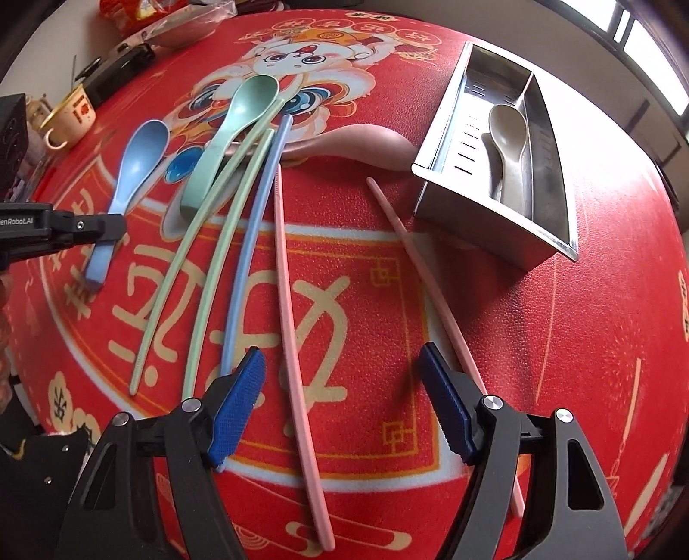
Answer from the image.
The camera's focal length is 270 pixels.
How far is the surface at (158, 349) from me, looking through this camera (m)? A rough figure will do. Maybe 0.12 m.
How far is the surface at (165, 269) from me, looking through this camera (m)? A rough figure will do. Maybe 0.14 m.
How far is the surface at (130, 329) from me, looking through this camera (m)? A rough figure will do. Maybe 0.13 m.
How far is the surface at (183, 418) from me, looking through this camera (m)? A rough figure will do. Maybe 0.06 m.
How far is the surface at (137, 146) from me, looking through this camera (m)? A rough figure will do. Maybe 0.15 m.
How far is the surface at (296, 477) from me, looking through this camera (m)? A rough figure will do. Maybe 0.10 m.
